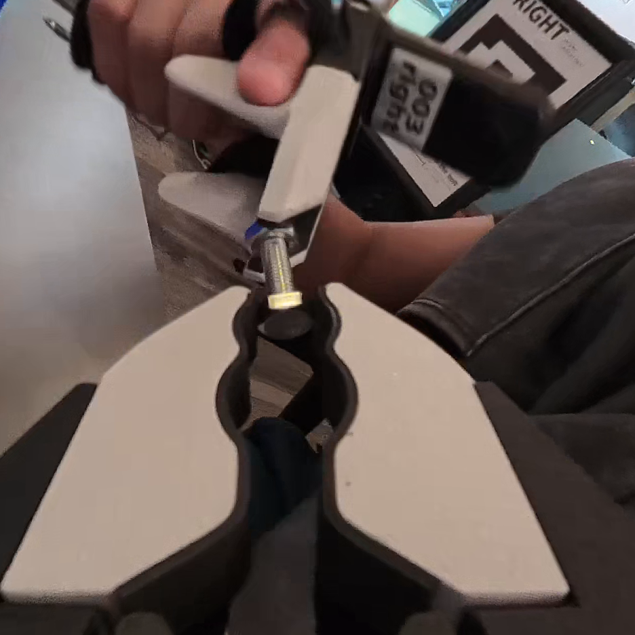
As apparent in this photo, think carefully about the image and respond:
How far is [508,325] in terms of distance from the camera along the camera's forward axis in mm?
405

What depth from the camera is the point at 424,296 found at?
0.436 metres

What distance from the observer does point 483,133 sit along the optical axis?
251mm

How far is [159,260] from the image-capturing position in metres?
1.904

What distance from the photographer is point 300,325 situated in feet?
0.447

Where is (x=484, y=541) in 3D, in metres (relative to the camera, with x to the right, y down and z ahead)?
(0.021, 0.028, 0.069)

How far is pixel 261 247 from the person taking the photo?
0.147 m

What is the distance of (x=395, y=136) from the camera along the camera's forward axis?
0.893ft

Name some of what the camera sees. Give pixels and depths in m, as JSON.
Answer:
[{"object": "silver bolt", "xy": [274, 265], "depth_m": 0.140}]

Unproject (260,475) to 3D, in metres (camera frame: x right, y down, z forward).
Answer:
(-0.051, 0.139, 0.473)

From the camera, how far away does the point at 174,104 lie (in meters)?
0.218
